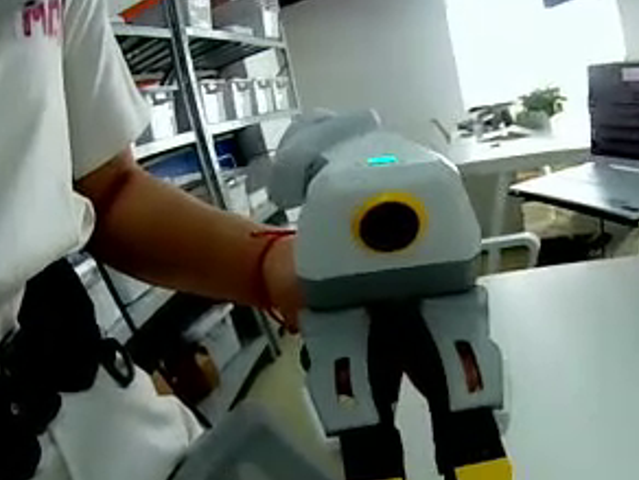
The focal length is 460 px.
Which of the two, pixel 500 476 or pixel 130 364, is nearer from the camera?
pixel 500 476

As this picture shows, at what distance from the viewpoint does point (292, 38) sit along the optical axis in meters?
4.074

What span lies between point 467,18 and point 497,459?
4.185 meters

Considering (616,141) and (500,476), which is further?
(616,141)

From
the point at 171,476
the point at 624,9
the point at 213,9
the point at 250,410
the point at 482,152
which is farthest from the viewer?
the point at 624,9

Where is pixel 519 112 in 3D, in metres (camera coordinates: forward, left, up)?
(2.840, -1.259, 0.906)

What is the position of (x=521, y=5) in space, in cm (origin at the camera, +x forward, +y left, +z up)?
(343.3, -153.6, 214.7)

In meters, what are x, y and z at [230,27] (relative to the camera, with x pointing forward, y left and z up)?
(2.529, 0.586, 1.260)

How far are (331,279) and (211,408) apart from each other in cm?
179.9

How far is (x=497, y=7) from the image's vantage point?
3504mm

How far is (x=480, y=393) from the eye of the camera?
0.514ft

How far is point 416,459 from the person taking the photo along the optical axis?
0.402 meters

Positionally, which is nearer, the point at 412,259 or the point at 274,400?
the point at 412,259

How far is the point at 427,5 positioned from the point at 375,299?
162.30 inches

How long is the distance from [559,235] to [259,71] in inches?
91.13

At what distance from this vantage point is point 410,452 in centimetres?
41.5

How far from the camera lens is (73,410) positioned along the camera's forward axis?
221 millimetres

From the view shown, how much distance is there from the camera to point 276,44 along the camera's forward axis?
2852 millimetres

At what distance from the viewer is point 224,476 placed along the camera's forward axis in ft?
1.027

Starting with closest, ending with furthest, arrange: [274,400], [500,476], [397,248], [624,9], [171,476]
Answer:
[500,476], [397,248], [171,476], [274,400], [624,9]

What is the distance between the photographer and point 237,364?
2041mm

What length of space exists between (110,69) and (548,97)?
9.951ft

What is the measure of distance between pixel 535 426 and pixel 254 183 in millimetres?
2628
